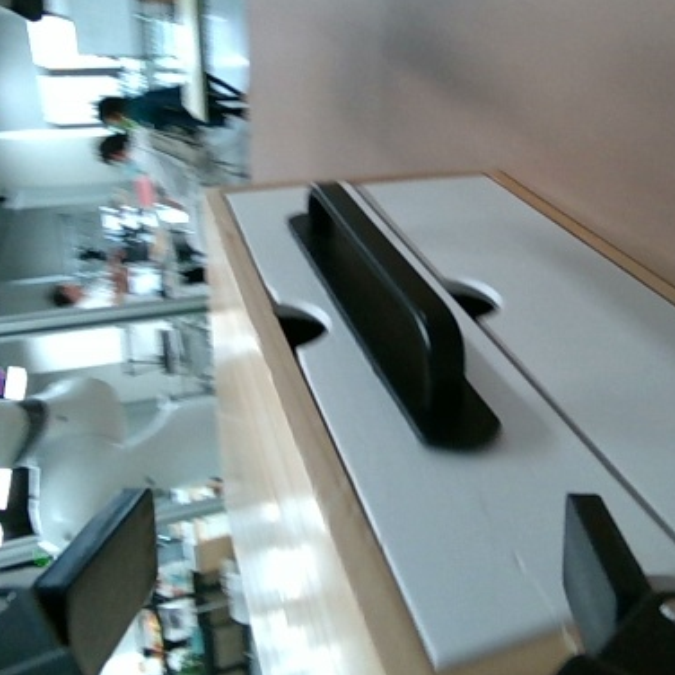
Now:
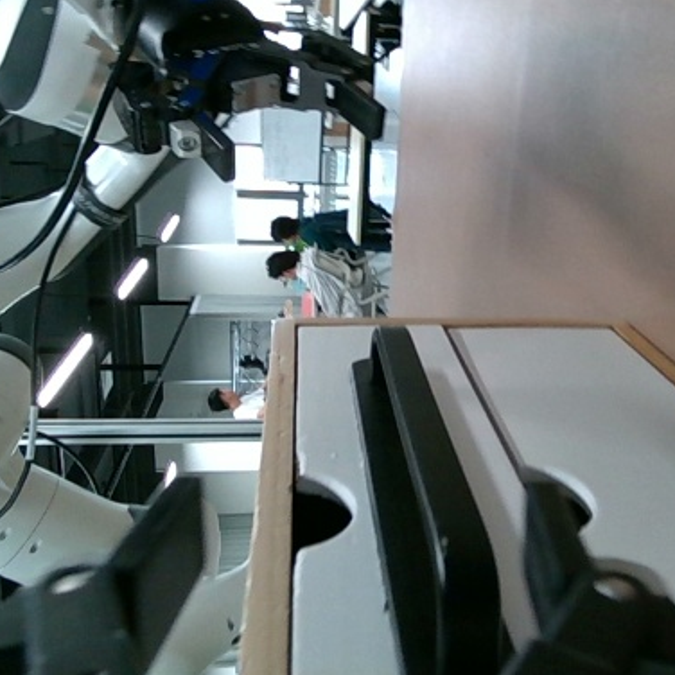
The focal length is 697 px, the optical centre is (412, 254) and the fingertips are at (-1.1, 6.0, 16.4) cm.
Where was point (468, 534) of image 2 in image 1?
[438, 311]
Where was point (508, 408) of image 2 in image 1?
[420, 240]
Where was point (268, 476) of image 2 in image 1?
[252, 306]
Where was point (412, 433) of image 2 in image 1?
[375, 255]
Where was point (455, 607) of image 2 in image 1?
[437, 359]
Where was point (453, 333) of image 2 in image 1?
[359, 187]
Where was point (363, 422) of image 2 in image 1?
[314, 260]
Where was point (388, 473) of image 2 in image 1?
[346, 293]
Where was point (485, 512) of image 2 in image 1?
[442, 299]
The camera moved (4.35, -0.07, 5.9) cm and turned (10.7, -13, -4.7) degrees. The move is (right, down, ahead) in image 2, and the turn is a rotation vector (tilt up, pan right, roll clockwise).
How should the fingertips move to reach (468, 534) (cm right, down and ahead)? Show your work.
Same point in image 1: (438, 311)
Lens distortion: small
Corrected for the turn = (438, 311) rotated by (-10.7, 13, 4.7) degrees = (594, 459)
Shift in x = 594 - 468 = 126 px
Pixels from centre = 594 - 412 = 182 px
Depth = (focal length * move right - pixels from centre * move ahead) / shift = (697 * 4.35 - 182 * 5.9) / 126 = (3031.95 - 1073.8) / 126 = 1958.15 / 126 = 15.5 cm
Right of the camera = (x - centre x) * depth / focal length = (468 - 412) * 15.5 / 697 = 1.2 cm
Down from the camera = (y - centre y) * depth / focal length = (534 - 254) * 15.5 / 697 = 6.2 cm
From the fingertips = (right, down, depth) - fingertips = (1.2, 6.2, 15.5) - (-1.1, 6.0, 16.4) = (2.3, 0.2, -0.9) cm
Is that point where the fingertips would close? maybe
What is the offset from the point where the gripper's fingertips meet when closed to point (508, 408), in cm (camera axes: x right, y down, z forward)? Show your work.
Same point in image 1: (420, 240)
Lens distortion: small
Corrected for the turn = (420, 240) rotated by (-10.7, 13, 4.7) degrees = (579, 381)
Shift in x = 579 - 508 = 71 px
Pixels from centre = 579 - 412 = 167 px
Depth = (focal length * move right - pixels from centre * move ahead) / shift = (697 * 4.35 - 167 * 5.9) / 71 = (3031.95 - 985.3) / 71 = 2046.65 / 71 = 28.8 cm
Right of the camera = (x - centre x) * depth / focal length = (508 - 412) * 28.8 / 697 = 4.0 cm
Down from the camera = (y - centre y) * depth / focal length = (408 - 254) * 28.8 / 697 = 6.4 cm
From the fingertips = (right, down, depth) - fingertips = (4.0, 6.4, 28.8) - (-1.1, 6.0, 16.4) = (5.1, 0.4, 12.4) cm
Is that point where the fingertips would close? no
